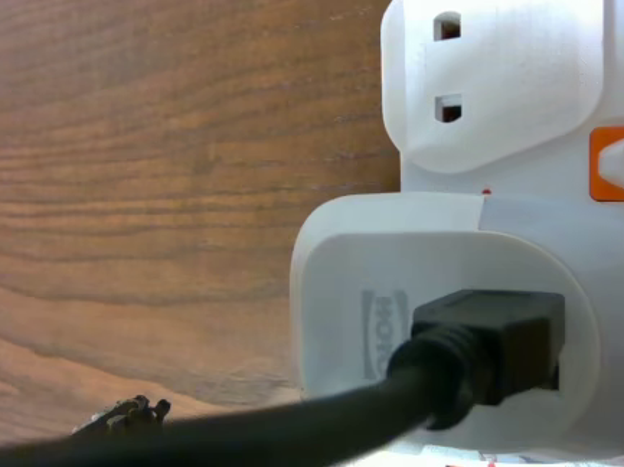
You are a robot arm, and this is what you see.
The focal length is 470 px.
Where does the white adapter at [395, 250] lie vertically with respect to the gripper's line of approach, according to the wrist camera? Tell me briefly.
Roughly 37 millimeters up.
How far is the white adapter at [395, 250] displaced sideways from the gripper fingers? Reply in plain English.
4 millimeters right to line up with the white adapter at [395, 250].
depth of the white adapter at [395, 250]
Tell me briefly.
Roughly 83 millimeters from the viewpoint.
